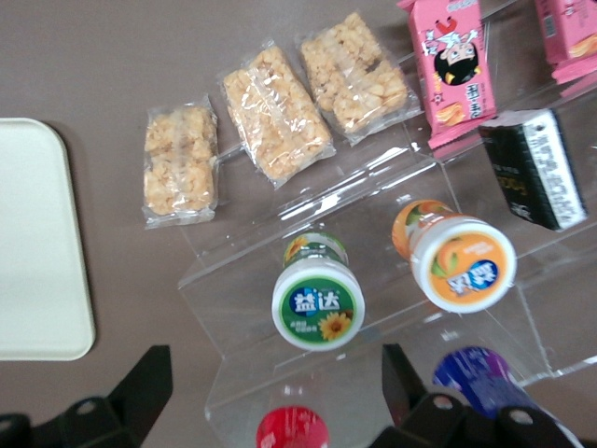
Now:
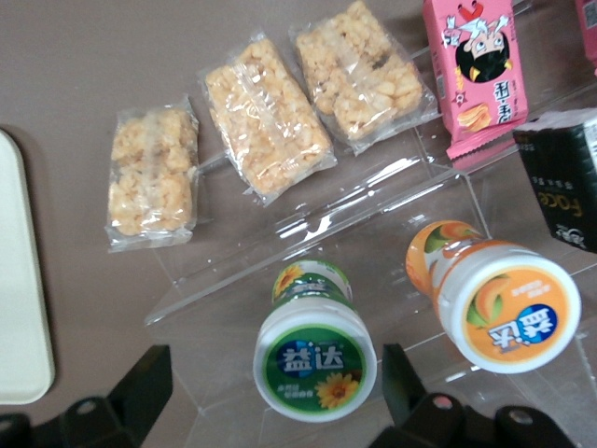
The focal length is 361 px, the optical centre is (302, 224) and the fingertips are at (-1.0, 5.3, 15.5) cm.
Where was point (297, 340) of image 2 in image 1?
[304, 287]
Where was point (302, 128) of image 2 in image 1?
[307, 123]
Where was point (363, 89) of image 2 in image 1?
[357, 90]
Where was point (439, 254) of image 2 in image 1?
[416, 225]
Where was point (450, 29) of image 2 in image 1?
[429, 41]
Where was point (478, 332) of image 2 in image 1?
[440, 281]
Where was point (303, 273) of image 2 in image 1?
[308, 242]
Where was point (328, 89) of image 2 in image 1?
[328, 89]
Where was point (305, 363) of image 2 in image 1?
[311, 305]
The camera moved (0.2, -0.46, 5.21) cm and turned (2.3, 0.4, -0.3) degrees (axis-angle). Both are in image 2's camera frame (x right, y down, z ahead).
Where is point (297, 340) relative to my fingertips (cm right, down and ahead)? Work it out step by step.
In image 1: (304, 287)
Lens distortion: small
Corrected for the turn = (304, 287) rotated by (-2.3, -0.4, 0.3) degrees = (301, 302)
Parallax in y = 302 - 340 = -38 px
Pixels from centre = 302 - 224 = 78 px
Depth = (focal length * move down - pixels from centre * move ahead) / parallax = (361 * (-0.46) - 78 * 5.21) / (-38) = (-166.06 - 406.38) / (-38) = -572.44 / (-38) = 15.1 cm
Right of the camera = (x - centre x) * depth / focal length = (297 - 302) * 15.1 / 361 = -0.2 cm
Down from the camera = (y - centre y) * depth / focal length = (340 - 224) * 15.1 / 361 = 4.9 cm
From the fingertips = (right, down, depth) - fingertips = (-0.2, 4.9, 15.1) - (-1.0, 5.3, 15.5) = (0.8, -0.4, -0.4) cm
Between the fingers? yes
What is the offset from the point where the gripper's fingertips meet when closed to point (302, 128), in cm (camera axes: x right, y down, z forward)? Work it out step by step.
In image 1: (307, 123)
Lens distortion: small, but there's too little parallax to triangulate reliably
Estimated depth ≈ 25.3 cm
Right of the camera = (x - centre x) * depth / focal length = (302 - 302) * 25.3 / 361 = 0.0 cm
Down from the camera = (y - centre y) * depth / focal length = (128 - 224) * 25.3 / 361 = -6.7 cm
From the fingertips = (right, down, depth) - fingertips = (0.0, -6.7, 25.3) - (-1.0, 5.3, 15.5) = (1.0, -12.0, 9.8) cm
Between the fingers? no
